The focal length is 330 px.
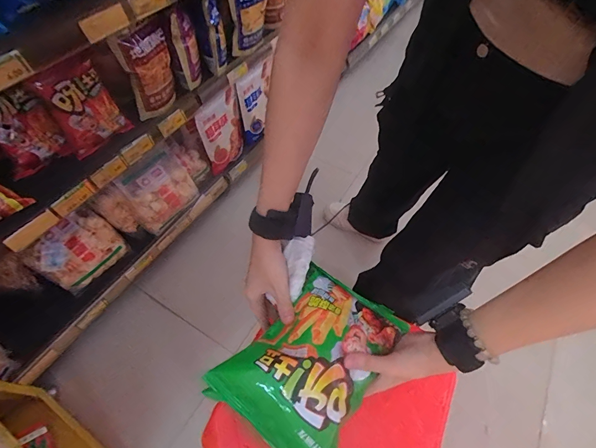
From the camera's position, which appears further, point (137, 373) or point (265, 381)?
point (137, 373)

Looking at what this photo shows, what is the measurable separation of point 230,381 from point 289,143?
24.7 centimetres

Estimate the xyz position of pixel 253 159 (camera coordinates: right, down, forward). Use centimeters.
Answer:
(-16.2, -23.4, 119.6)

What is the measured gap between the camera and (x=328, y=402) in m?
0.321

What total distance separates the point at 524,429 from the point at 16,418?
3.884 feet

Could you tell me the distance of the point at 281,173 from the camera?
0.356 metres

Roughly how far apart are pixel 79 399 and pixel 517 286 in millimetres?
983

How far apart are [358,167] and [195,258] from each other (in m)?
0.682

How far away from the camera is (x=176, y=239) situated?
103.1 centimetres

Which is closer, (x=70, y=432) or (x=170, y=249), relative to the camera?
(x=70, y=432)

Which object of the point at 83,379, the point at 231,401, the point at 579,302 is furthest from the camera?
the point at 83,379

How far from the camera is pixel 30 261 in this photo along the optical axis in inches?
30.59

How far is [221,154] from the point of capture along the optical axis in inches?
41.37

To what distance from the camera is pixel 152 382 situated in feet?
2.905

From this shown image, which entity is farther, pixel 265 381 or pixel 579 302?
pixel 265 381

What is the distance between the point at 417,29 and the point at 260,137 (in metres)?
0.772

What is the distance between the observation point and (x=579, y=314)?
0.269 meters

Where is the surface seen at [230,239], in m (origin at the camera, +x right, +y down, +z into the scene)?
(-0.224, 0.053, 1.096)

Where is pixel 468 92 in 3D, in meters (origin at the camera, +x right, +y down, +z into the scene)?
(0.205, -0.158, 0.397)

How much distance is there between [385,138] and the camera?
64.1 cm

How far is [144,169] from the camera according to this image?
86.5 cm

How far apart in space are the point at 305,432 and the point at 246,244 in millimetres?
827

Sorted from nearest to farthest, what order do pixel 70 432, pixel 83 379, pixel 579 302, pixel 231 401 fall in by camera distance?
pixel 579 302 → pixel 231 401 → pixel 70 432 → pixel 83 379
